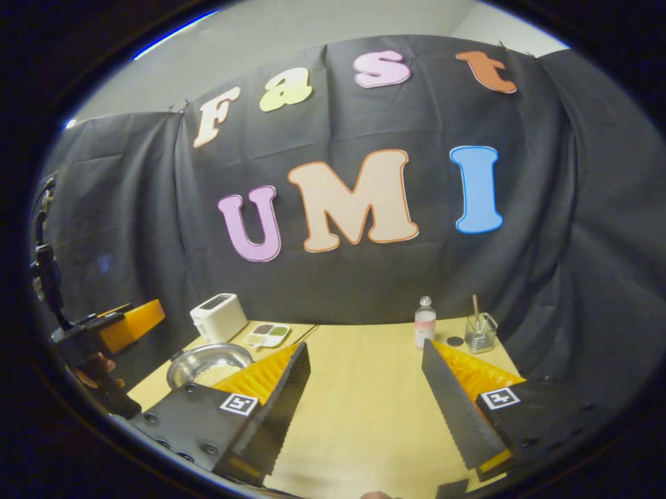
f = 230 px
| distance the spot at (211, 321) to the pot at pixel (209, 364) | 20.0 cm |
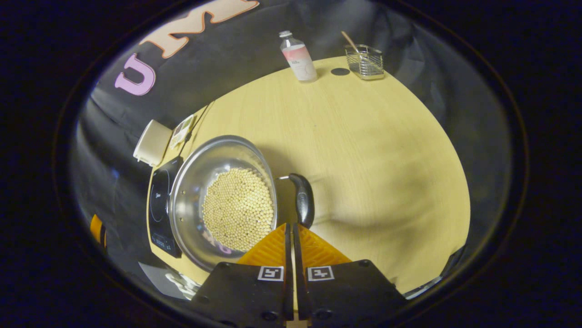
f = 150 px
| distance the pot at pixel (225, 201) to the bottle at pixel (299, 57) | 40.4 cm |
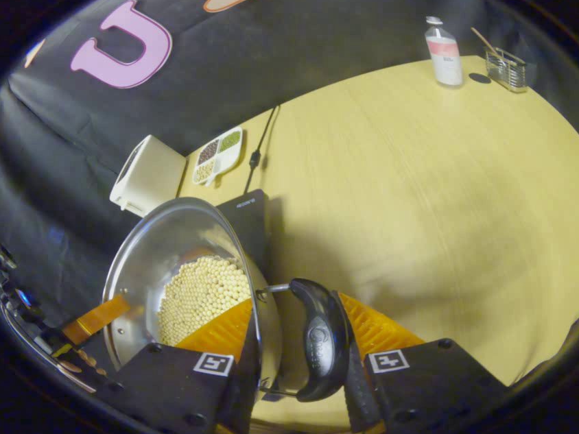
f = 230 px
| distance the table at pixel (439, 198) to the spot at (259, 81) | 47.1 cm |
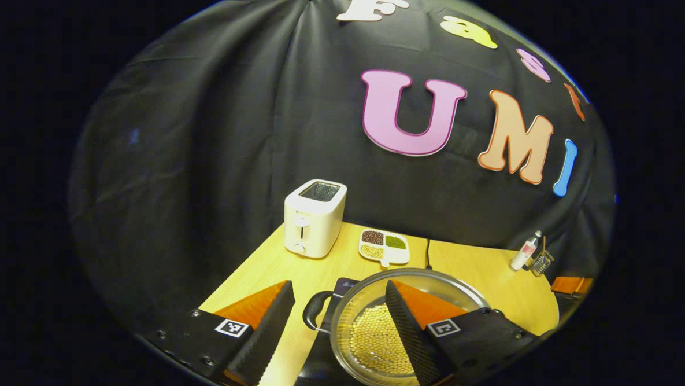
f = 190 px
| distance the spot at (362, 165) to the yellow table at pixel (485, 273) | 56.3 cm |
